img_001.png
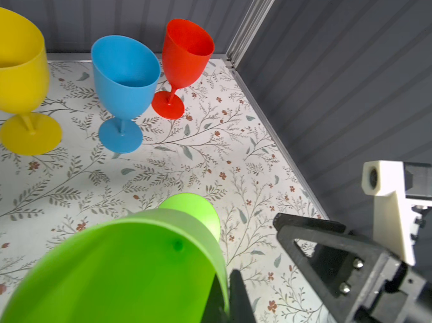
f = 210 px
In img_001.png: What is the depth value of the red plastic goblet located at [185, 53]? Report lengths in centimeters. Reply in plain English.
About 34 centimetres.
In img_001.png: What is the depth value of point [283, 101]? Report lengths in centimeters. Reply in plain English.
It's 63 centimetres away.
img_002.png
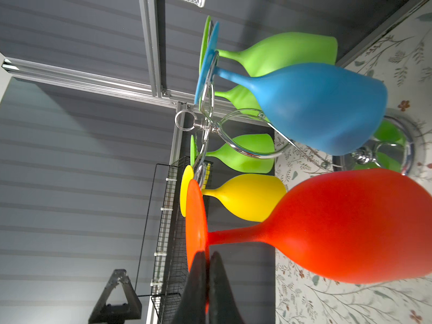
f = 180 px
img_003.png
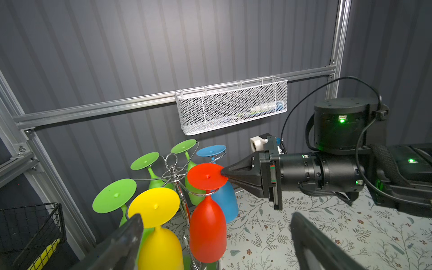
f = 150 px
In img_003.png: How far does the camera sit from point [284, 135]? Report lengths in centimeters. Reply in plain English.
Roughly 78 centimetres.
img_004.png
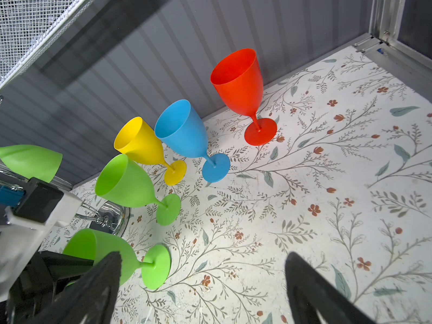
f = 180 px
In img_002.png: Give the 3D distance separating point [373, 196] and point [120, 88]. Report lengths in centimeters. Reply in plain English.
Around 71 centimetres.
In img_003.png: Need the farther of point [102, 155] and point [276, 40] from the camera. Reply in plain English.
Point [276, 40] is further away.
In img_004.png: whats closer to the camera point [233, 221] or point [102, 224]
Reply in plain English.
That would be point [233, 221].
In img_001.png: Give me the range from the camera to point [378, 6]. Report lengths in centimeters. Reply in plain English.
Estimated at 41 centimetres.
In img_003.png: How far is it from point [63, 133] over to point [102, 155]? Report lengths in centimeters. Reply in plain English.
About 12 centimetres.
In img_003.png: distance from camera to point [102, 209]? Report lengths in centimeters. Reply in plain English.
Looks like 27 centimetres.
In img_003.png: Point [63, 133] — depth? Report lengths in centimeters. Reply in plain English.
Around 46 centimetres.
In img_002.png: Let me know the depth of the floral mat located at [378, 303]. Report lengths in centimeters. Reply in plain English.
The depth is 32 centimetres.
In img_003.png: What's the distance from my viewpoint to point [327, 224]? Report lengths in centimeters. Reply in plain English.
That's 53 centimetres.
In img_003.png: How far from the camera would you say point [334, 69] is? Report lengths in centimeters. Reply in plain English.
Point [334, 69] sits about 73 centimetres away.
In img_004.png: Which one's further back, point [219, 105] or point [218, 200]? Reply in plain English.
The more distant is point [219, 105].
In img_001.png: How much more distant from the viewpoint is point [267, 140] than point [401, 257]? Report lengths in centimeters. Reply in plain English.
It's 42 centimetres farther away.
